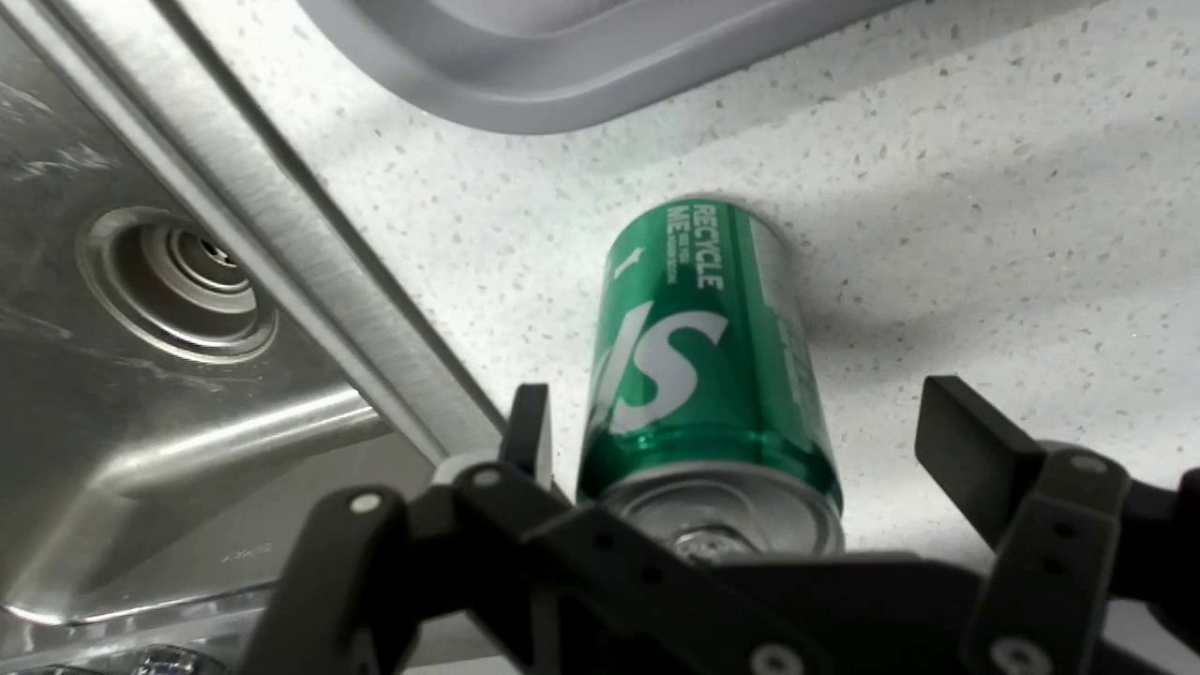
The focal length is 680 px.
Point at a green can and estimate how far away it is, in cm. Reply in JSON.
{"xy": [706, 465], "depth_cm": 12.8}
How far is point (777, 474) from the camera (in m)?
0.127
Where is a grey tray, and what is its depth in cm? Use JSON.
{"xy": [518, 67], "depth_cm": 17.3}
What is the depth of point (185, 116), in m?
0.199
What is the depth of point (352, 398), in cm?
42.6
